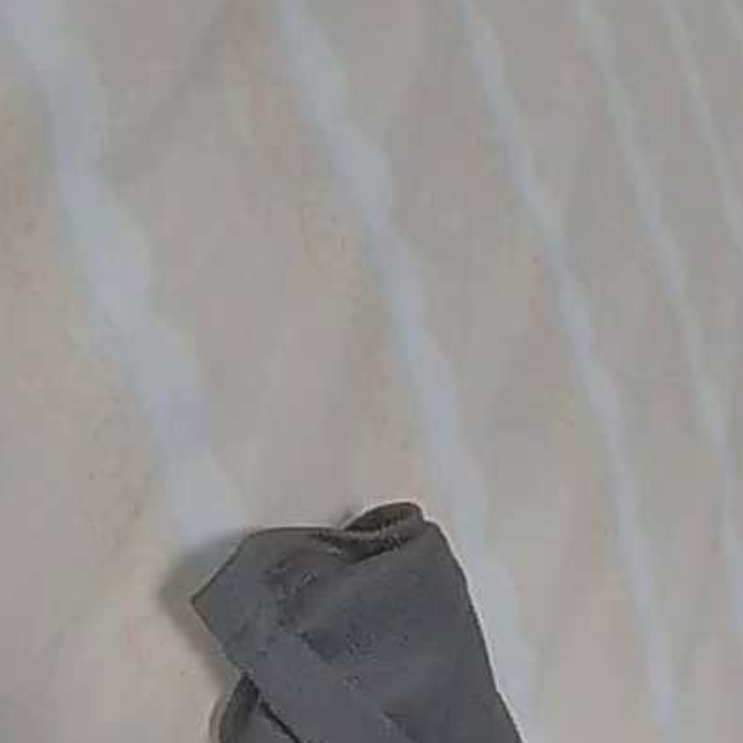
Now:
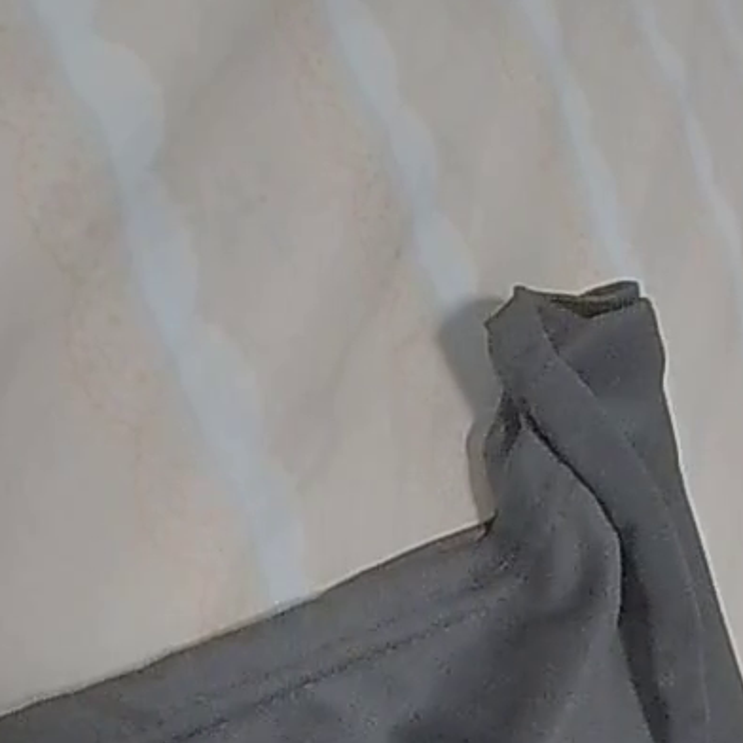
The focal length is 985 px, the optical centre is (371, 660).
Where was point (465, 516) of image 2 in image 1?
out of view
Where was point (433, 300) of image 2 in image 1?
[181, 564]
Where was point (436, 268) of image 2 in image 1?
[189, 523]
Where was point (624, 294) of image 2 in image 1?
[405, 527]
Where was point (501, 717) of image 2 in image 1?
out of view
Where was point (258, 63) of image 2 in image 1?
out of view
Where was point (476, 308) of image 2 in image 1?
[243, 564]
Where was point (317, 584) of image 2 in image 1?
out of view
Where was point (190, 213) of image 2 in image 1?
out of view
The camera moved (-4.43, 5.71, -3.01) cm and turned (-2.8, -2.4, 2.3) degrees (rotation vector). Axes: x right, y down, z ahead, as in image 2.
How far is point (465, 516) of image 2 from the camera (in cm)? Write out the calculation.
Match in image 1: out of view, so can't triangulate
Depth ~ 23.1 cm
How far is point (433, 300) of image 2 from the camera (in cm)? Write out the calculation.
Match in image 1: (181, 564)
Lens distortion: too large to triangulate
Depth ~ 22.2 cm
